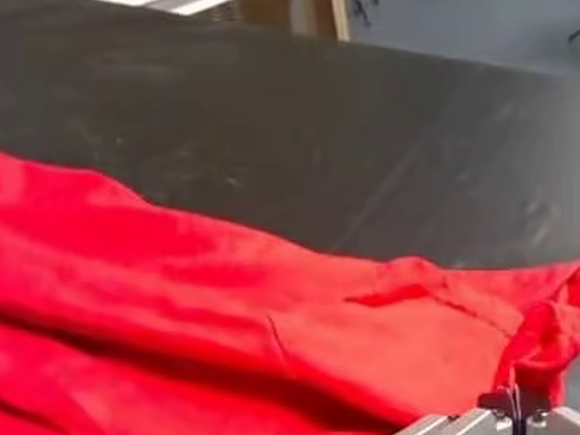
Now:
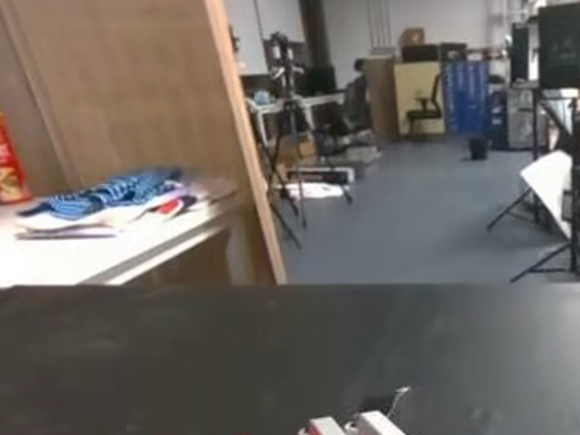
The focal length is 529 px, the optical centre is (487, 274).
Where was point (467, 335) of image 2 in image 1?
[536, 126]
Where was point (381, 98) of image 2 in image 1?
out of view
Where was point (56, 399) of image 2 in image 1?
[113, 114]
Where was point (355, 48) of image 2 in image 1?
out of view
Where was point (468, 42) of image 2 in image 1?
out of view
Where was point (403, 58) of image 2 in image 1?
out of view
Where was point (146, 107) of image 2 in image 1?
out of view
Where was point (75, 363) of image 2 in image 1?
[131, 83]
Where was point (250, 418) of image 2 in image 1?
[299, 166]
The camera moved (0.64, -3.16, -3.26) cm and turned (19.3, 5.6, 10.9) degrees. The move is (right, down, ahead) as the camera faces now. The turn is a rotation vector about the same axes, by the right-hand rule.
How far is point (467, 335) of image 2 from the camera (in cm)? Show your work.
In image 1: (536, 126)
Lens distortion: small
With the camera's turn undone = (536, 126) rotated by (-19.3, -5.6, -10.9) degrees = (472, 306)
Disparity in y = 306 − 335 = -29 px
Pixels from centre = 306 − 274 = 32 px
Depth = (focal length × move down − pixels from centre × move ahead) ÷ disparity = (529 × (-3.16) − 32 × (-3.26)) ÷ (-29) = (-1671.64 − (-104.32)) ÷ (-29) = -1567.32 ÷ (-29) = 54.0 cm
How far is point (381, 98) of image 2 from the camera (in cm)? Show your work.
In image 1: out of view, so can't triangulate
Estimated depth ≈ 691.7 cm
